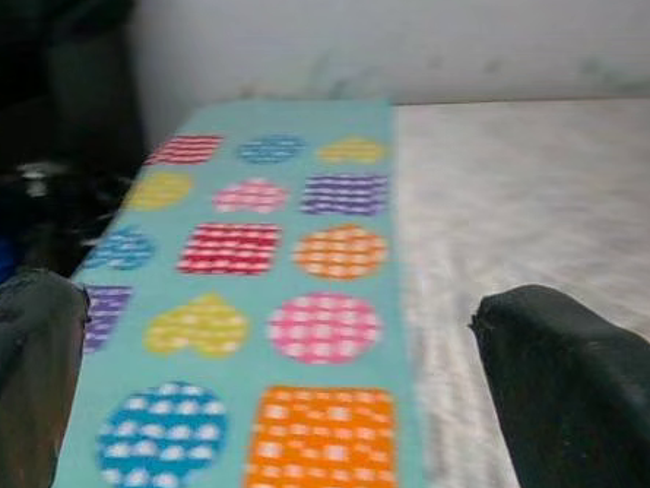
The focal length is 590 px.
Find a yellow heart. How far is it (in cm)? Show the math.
Position in the image: (208, 325)
Edges: (154, 320), (247, 329)
Apparent size = sqrt((247 - 154)^2 + (329 - 320)^2) = 93 px
True size: about 11.9 cm
Distance = focal length * true size / apparent size = 590 * 11.9 / 93 = 75.5 cm
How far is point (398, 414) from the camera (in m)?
0.57
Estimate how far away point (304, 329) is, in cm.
68.9
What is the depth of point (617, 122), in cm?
105.8
